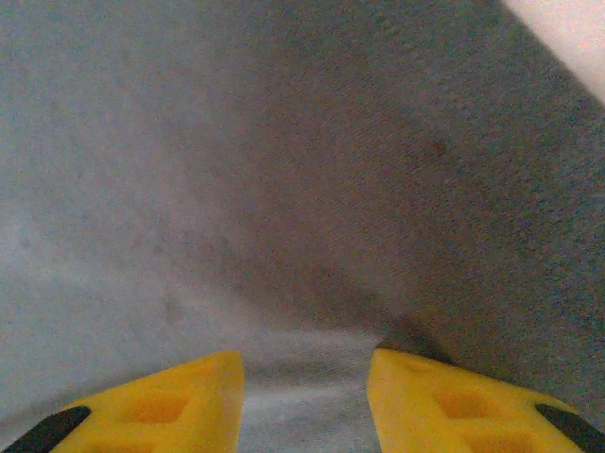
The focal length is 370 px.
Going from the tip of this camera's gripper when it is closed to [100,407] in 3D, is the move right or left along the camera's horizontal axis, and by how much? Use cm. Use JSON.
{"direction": "left", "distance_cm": 3.7}

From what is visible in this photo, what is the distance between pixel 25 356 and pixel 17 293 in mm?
35

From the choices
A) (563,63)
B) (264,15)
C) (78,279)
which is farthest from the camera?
(78,279)

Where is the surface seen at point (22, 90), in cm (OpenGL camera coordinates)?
(-10.6, 5.3, -14.0)

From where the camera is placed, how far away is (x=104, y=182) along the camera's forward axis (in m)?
0.13

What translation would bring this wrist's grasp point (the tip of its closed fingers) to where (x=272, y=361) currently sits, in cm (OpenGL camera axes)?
(-1.1, -0.4, -1.5)

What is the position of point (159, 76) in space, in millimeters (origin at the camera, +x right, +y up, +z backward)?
(-41, 44, -106)

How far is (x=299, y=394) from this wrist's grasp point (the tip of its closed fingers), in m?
0.02

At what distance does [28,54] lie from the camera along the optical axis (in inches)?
5.25

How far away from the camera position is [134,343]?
0.14 metres

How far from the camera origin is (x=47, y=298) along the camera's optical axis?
6.44 inches

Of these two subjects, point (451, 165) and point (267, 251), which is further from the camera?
point (267, 251)

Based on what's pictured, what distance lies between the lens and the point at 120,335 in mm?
142

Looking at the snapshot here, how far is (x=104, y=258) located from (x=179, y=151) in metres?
0.06

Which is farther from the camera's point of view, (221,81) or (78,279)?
(78,279)

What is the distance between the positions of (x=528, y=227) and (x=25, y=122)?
0.17 m

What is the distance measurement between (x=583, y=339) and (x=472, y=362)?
0.02m

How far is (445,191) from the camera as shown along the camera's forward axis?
76mm

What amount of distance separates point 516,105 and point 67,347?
188 millimetres

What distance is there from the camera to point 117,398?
67 millimetres

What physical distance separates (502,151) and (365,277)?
3.9 cm

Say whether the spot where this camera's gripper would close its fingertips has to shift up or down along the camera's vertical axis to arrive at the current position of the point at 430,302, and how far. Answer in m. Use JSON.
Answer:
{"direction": "up", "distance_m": 0.018}

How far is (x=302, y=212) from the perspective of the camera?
9.3 cm

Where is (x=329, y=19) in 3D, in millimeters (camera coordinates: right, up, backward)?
(6, 46, -80)

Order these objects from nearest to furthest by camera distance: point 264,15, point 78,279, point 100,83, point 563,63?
point 563,63, point 264,15, point 100,83, point 78,279

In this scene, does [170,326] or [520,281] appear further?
[170,326]

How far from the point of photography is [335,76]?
0.270 feet
